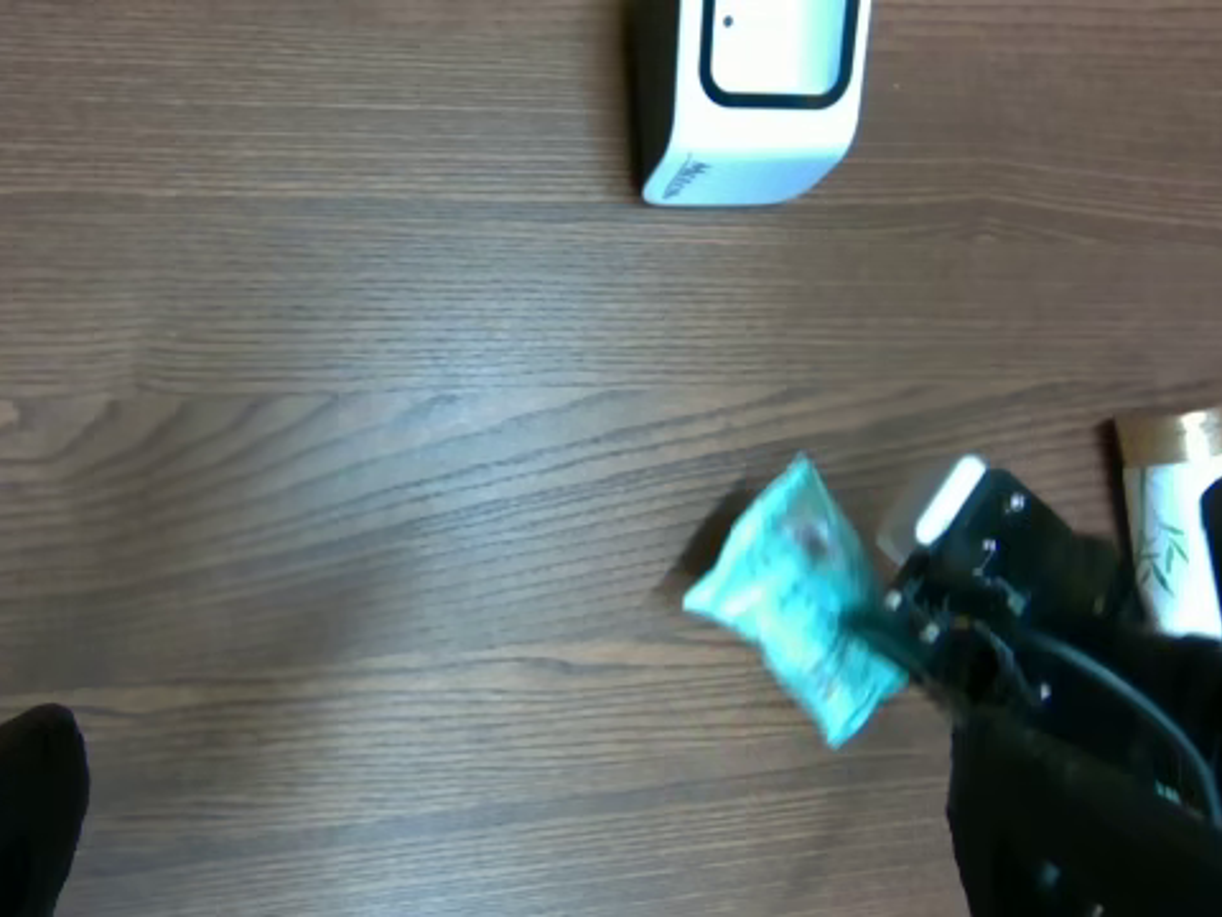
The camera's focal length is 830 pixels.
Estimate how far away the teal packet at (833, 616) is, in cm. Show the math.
Actual span ≈ 11.0 cm
Edge pixels: (736, 523), (902, 681)
Span in the image = √((902 − 736)² + (681 − 523)²) = 229 px
Depth = focal length × actual span / span in the image = 830 × 11.0 / 229 = 39.9 cm
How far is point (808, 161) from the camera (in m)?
0.37
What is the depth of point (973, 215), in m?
0.45
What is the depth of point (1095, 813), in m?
0.07
